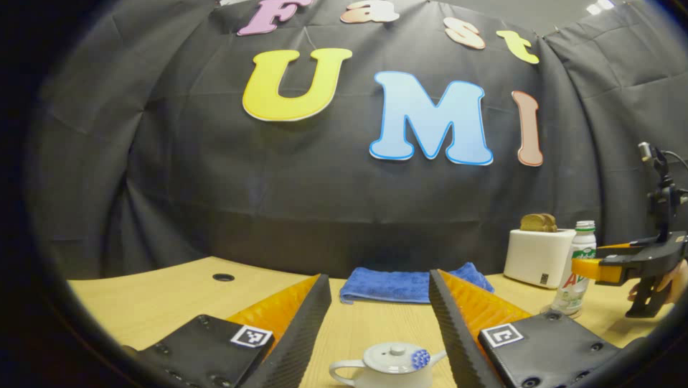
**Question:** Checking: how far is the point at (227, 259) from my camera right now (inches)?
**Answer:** 26.0in, roughly.

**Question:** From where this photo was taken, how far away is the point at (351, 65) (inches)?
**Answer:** That's 24.9in.

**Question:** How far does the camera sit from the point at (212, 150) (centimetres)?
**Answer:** Close to 61.2cm.

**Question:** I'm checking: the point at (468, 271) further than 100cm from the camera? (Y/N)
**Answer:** N

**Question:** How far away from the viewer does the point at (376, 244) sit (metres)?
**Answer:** That's 0.595m.

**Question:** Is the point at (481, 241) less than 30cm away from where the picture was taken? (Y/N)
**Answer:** N

